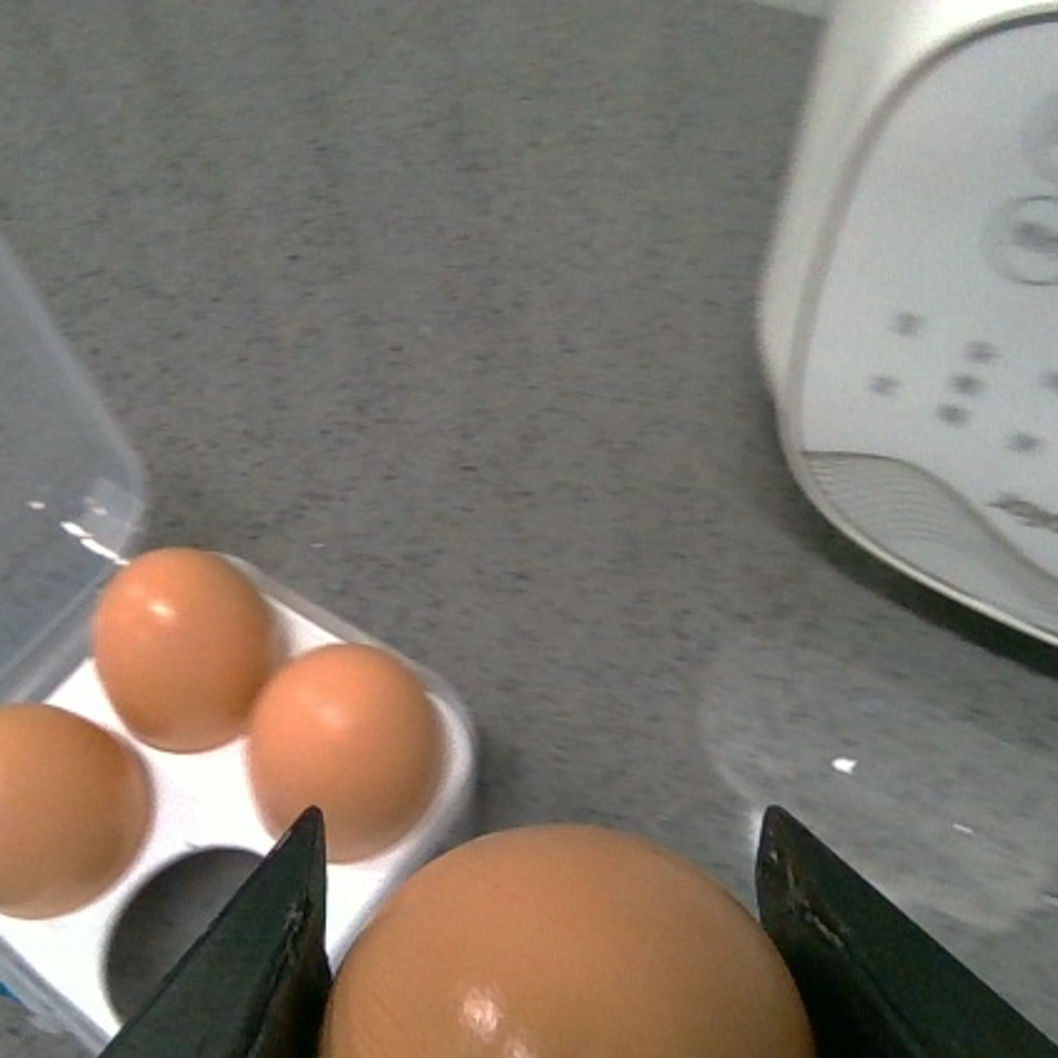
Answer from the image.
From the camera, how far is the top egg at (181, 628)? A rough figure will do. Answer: 22 cm
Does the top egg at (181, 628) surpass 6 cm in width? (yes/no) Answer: No
